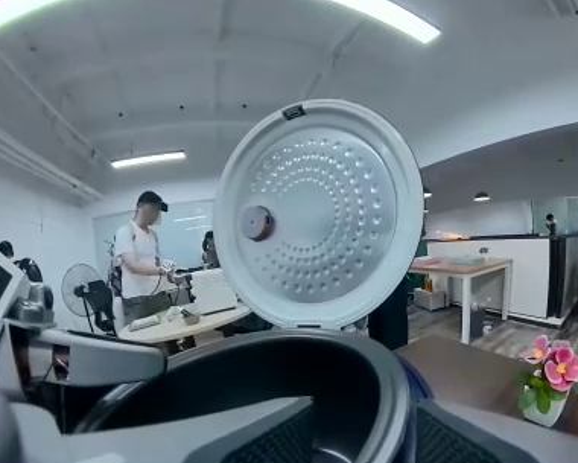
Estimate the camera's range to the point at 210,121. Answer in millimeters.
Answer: 4530 mm.
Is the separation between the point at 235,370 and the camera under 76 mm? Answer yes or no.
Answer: No.
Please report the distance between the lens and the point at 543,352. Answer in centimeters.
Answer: 15.0 cm.
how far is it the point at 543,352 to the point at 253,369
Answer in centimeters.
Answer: 36.9 cm.
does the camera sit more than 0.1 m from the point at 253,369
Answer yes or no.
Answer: Yes.
